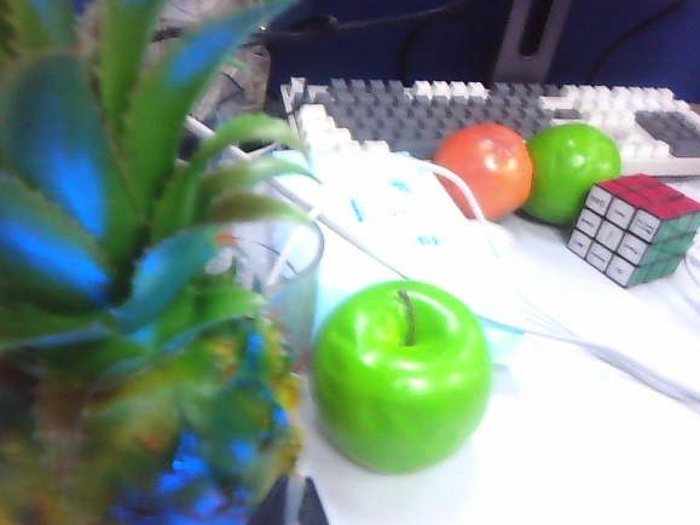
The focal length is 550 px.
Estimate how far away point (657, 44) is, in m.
0.635
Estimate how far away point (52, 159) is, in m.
0.087
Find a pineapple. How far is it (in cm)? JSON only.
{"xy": [127, 391], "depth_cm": 11.5}
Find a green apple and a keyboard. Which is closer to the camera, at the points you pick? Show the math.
Green apple: at (401, 370), depth ≈ 21.3 cm
Keyboard: at (661, 138), depth ≈ 53.5 cm
Compare the depths: 21.3 < 53.5
Answer: green apple
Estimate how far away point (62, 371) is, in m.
0.106
